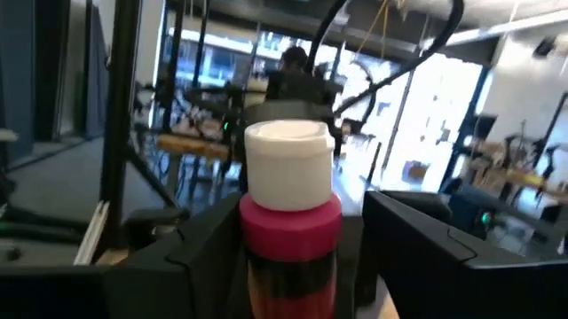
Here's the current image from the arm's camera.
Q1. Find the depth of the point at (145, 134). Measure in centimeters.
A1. The depth of the point at (145, 134) is 170.6cm.

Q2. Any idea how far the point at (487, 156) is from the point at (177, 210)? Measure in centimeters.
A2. The actual distance between the point at (487, 156) and the point at (177, 210) is close to 412.8cm.

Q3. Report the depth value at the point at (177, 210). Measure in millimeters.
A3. From the lens, the point at (177, 210) is about 167mm away.

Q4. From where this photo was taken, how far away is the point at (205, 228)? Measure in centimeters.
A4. The range from the camera to the point at (205, 228) is 7.5cm.

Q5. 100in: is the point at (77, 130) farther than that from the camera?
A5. Yep

